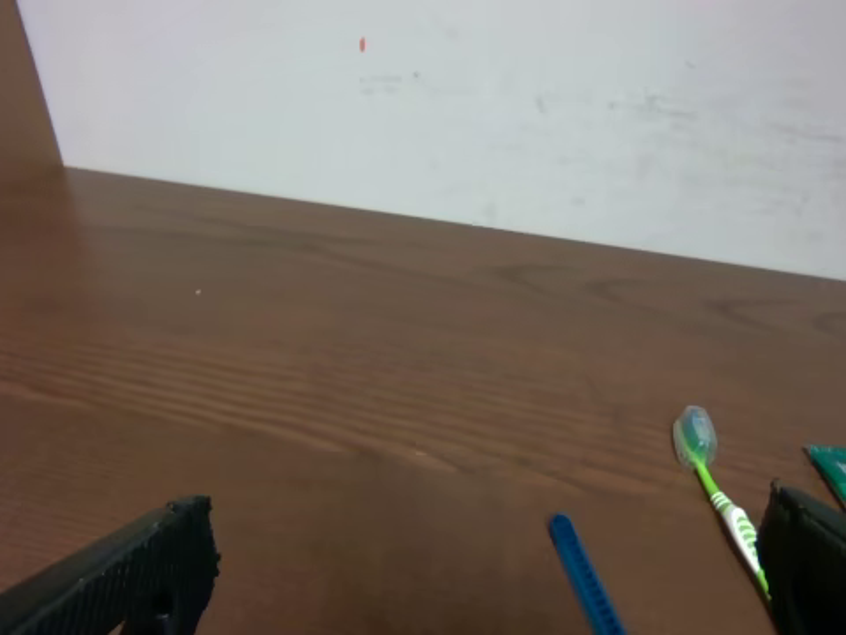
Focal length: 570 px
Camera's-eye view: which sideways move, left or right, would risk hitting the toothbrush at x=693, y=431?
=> right
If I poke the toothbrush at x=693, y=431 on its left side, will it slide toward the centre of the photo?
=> no
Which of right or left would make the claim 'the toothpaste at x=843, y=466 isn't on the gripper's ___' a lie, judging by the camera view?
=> right
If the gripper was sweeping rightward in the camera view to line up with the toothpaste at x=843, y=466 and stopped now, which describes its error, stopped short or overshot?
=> stopped short
